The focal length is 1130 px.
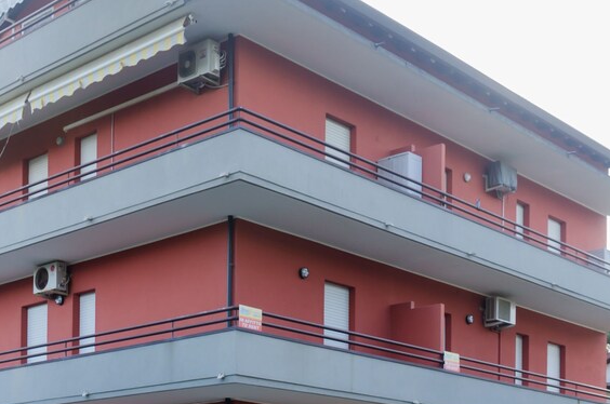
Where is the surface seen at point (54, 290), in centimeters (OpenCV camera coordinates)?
(-546, 192, 2437)

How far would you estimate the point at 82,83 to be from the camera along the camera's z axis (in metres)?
22.6

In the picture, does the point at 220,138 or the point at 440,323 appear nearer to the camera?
the point at 220,138

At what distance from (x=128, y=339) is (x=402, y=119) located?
27.9 ft

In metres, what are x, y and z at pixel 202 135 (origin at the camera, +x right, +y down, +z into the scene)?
(-1.96, -1.27, 21.66)

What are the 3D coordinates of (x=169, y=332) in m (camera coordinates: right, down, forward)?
(-2.58, 2.48, 21.27)

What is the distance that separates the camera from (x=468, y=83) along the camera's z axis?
27206 millimetres

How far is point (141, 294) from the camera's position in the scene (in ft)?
74.7

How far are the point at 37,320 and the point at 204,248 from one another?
5.97m

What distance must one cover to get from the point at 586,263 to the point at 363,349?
11.0 metres

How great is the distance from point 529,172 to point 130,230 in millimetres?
12971

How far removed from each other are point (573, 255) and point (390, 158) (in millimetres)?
9677

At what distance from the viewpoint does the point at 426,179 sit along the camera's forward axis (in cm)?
2609

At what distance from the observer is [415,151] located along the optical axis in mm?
26739

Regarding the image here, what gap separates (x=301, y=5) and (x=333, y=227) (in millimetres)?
4432

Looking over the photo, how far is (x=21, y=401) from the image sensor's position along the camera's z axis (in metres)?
22.5

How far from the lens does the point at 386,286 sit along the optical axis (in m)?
25.1

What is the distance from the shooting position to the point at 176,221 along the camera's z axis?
21.8 meters

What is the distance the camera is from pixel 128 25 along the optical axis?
21.5 meters

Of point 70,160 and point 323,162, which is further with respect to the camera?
point 70,160
